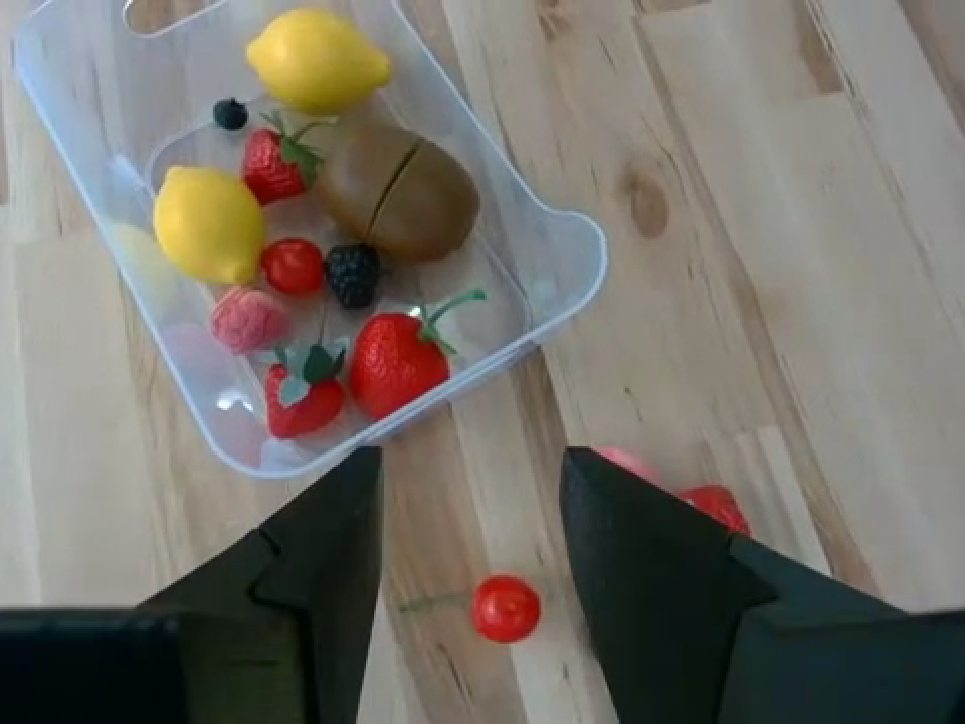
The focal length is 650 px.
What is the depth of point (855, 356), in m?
0.28
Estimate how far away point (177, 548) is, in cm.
25.9
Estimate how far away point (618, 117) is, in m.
0.30
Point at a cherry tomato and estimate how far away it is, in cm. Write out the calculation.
Position in the image: (507, 604)
Edge pixels: (473, 609), (539, 609)
Size in pixels = 539 - 473 = 66 px
True size: about 2.4 cm
Depth = focal length * true size / size in pixels = 650 * 2.4 / 66 = 23.6 cm
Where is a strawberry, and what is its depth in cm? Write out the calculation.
Position in the image: (280, 161)
Edge pixels: (274, 200), (286, 130)
Size in pixels = sqrt((286 - 274)^2 + (200 - 130)^2) = 71 px
True size: about 2.9 cm
Depth = focal length * true size / size in pixels = 650 * 2.9 / 71 = 26.5 cm
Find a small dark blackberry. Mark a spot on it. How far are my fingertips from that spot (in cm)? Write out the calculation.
Where the fingertips would meet: at (485, 482), depth: about 11.0 cm
Small dark blackberry: at (350, 264), depth: about 26.3 cm
Forward = object depth - fingertip depth = 26.3 - 11.0 = 15.3 cm
Right of the fingertips: about -4.0 cm
Down from the fingertips: about -6.1 cm
Total distance = sqrt(forward^2 + right^2 + down^2) = sqrt(15.3^2 + (-4.0)^2 + (-6.1)^2) = 16.9 cm
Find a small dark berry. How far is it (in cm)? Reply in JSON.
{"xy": [230, 109], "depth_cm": 29.3}
